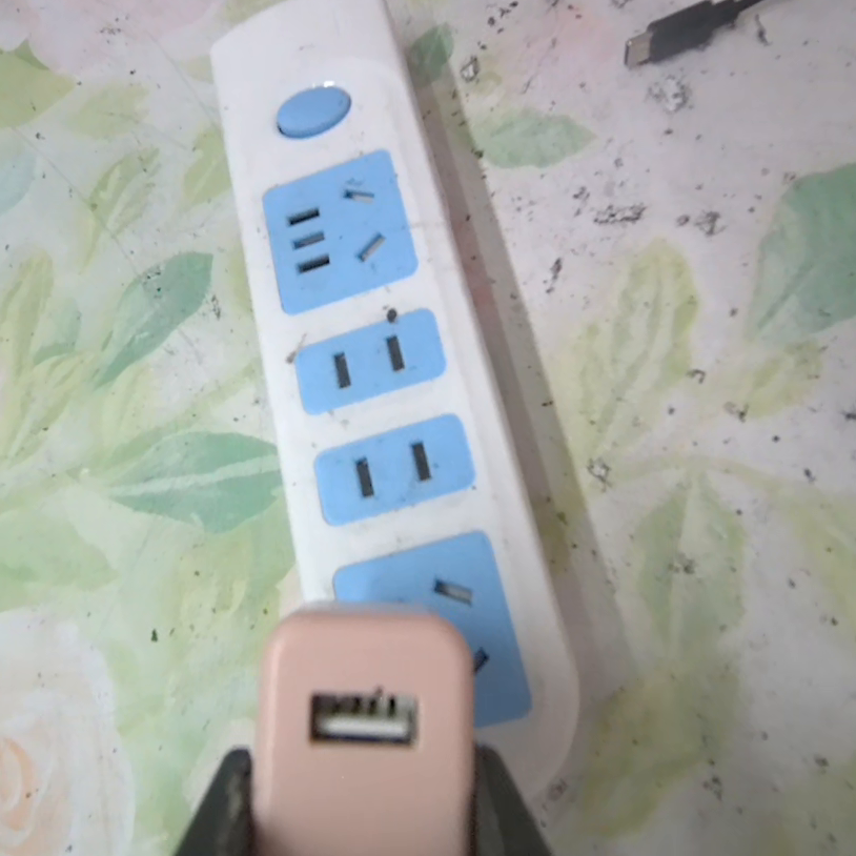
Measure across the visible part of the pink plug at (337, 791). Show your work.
Physical span ≈ 2.3 cm
Edge pixels: (252, 791), (471, 791)
Apparent span = 471 − 252 = 219 px
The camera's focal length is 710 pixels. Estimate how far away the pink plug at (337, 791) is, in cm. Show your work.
Depth = focal length × physical span ÷ apparent span = 710 × 2.3 ÷ 219 = 7.5 cm
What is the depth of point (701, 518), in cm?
16.2
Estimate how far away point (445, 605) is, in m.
0.142
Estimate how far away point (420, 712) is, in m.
0.077
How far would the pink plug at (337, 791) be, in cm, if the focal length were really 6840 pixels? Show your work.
Depth = focal length × physical span ÷ apparent span = 6840 × 2.3 ÷ 219 = 71.8 cm
